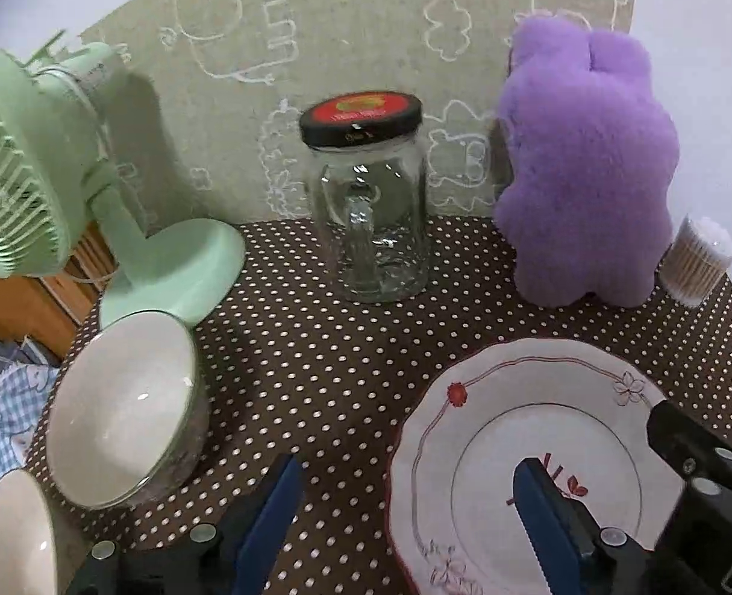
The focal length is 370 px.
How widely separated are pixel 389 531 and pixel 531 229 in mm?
197

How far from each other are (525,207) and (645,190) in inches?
3.33

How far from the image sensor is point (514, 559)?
0.139 meters

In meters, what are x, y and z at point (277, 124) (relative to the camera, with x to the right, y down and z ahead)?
(-0.082, -0.158, 0.303)

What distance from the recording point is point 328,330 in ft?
0.866

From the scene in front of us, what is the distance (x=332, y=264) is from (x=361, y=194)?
7.0 cm

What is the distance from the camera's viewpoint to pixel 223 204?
0.374m

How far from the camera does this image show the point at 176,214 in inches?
15.29

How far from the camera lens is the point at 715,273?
0.199 metres

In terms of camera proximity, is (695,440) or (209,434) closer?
(695,440)

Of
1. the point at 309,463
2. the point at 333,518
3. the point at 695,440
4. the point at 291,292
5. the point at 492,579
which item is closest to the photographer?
the point at 695,440

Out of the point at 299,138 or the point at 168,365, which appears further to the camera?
the point at 299,138

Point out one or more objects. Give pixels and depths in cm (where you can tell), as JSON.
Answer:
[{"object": "mint-green desk fan", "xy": [12, 171]}, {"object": "purple plush toy", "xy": [587, 165], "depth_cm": 18.9}, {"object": "black-and-red lid", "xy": [361, 122], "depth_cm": 17.5}]

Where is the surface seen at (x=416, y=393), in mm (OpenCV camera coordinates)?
(30, 58, 220)

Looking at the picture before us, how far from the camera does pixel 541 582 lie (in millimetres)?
127

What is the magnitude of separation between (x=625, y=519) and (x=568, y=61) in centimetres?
28.9

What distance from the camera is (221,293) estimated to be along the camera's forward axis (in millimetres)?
305

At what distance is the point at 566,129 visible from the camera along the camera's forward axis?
18.8cm
